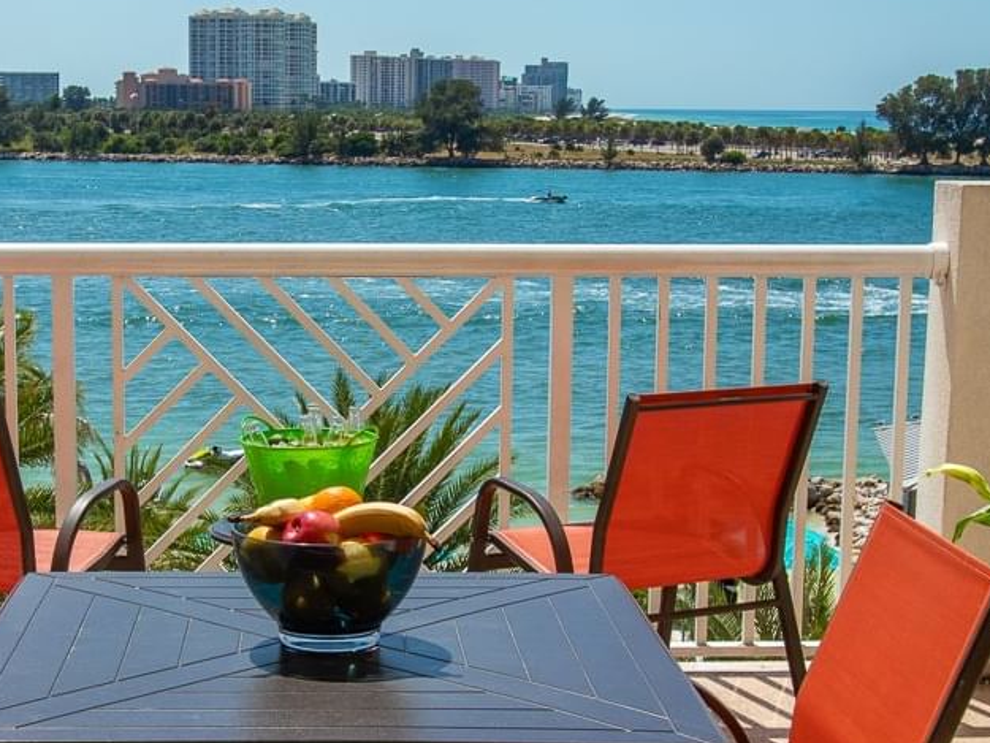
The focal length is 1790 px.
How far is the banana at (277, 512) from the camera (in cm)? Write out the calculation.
Edges: (245, 522), (302, 500)
True span ≈ 7.8 cm
Span in the image = √((302 − 245)² + (522 − 500)²) = 61 px
Distance = focal length × true span / span in the image = 1790 × 7.8 / 61 = 228.9 cm
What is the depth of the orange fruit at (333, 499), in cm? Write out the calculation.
Edges: (309, 509), (356, 490)
True span ≈ 6.7 cm
Span in the image = √((356 − 309)² + (509 − 490)²) = 51 px
Distance = focal length × true span / span in the image = 1790 × 6.7 / 51 = 235.2 cm
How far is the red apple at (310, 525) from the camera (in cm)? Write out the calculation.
Edges: (284, 527), (339, 527)
True span ≈ 6.9 cm
Span in the image = 339 − 284 = 55 px
Distance = focal length × true span / span in the image = 1790 × 6.9 / 55 = 224.6 cm
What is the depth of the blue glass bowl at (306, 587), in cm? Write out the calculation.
Edges: (211, 534), (425, 556)
True span ≈ 27.3 cm
Span in the image = √((425 − 211)² + (556 − 534)²) = 215 px
Distance = focal length × true span / span in the image = 1790 × 27.3 / 215 = 227.3 cm
